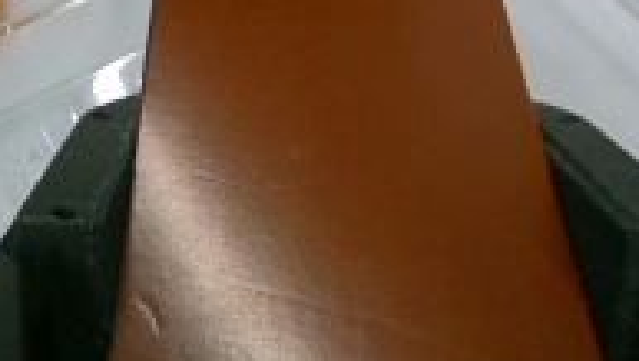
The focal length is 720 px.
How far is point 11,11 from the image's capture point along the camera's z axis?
226 mm

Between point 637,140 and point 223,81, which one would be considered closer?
point 223,81

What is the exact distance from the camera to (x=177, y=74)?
3.54 inches

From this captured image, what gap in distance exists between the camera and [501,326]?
7.8cm

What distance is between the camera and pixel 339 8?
10.0 cm

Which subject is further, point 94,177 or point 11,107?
point 11,107

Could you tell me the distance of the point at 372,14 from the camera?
3.91 inches

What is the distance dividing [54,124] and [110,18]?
43 mm

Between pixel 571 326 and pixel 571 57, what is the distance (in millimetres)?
176

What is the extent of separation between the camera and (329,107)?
9.0 cm

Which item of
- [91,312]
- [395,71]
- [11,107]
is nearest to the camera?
[91,312]

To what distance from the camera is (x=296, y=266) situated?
7.8 centimetres

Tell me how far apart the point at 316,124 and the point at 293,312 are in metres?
0.024

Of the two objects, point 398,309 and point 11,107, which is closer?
point 398,309

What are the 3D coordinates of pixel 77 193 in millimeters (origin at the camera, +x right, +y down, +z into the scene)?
(-26, 1, 75)

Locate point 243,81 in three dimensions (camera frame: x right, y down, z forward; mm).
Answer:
(-10, -13, 90)

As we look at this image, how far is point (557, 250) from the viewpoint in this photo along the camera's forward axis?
3.27 inches

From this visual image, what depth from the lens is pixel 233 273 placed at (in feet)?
0.254

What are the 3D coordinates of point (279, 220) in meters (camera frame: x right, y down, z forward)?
(-0.005, 0.004, 0.081)

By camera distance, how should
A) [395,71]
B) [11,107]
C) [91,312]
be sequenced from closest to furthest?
[91,312], [395,71], [11,107]

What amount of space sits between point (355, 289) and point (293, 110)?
24mm
